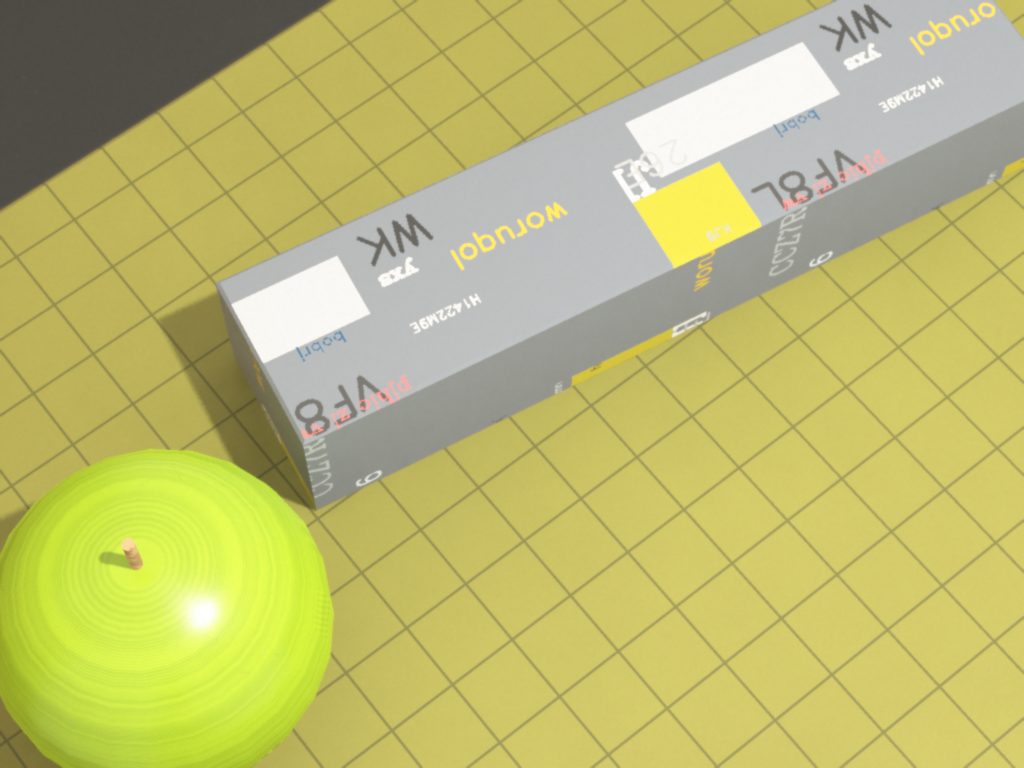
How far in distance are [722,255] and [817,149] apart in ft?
0.107

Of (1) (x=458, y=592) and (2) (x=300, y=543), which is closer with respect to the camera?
(2) (x=300, y=543)

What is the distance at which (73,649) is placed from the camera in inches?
15.60

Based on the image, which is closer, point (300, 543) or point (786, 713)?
point (300, 543)

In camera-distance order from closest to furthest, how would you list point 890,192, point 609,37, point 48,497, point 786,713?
1. point 48,497
2. point 786,713
3. point 890,192
4. point 609,37

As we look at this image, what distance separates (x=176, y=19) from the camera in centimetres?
148.1

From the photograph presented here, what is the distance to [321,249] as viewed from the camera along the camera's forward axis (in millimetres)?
460

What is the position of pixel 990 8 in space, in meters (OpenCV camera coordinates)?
(0.110, -0.087, 0.488)

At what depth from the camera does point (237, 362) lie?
1.599ft

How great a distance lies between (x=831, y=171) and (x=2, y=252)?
7.66 inches

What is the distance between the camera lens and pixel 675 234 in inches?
18.17

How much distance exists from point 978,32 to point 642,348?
0.106 m

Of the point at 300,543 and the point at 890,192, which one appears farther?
the point at 890,192

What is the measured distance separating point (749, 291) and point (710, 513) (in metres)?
0.055

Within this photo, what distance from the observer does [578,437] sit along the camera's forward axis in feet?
1.577

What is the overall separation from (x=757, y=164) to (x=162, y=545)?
160 millimetres

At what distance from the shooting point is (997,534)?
471mm

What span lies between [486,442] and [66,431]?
95 millimetres

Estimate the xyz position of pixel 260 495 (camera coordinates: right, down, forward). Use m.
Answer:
(-0.050, 0.022, 0.419)

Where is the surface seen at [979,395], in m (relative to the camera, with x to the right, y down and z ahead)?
(0.107, 0.003, 0.486)

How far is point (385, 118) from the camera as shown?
1.699 feet

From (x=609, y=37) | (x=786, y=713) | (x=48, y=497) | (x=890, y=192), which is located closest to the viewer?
(x=48, y=497)

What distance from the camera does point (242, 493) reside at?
41.6 cm
